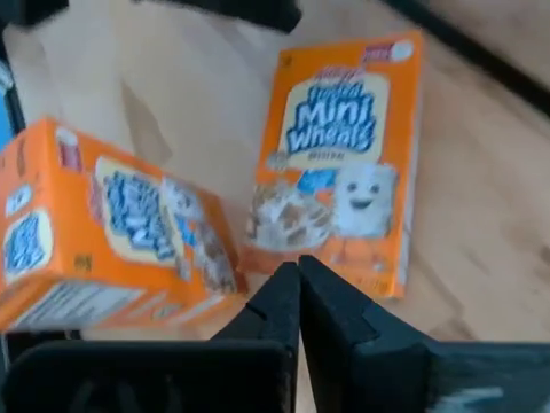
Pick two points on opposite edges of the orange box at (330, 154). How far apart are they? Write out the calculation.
Real size ≈ 7.2 cm
Opposite edges: (263, 145), (415, 166)
Size in the image = √((415 - 263)² + (166 - 145)²) = 153 px
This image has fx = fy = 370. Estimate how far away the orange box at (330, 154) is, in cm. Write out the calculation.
Distance from the camera = focal length × real size / size in the image = 370 × 7.2 / 153 = 17.4 cm
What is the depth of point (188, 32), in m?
0.31
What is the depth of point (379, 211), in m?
0.15
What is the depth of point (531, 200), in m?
0.17
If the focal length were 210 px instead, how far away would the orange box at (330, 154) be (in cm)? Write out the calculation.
Distance from the camera = focal length × real size / size in the image = 210 × 7.2 / 153 = 9.9 cm
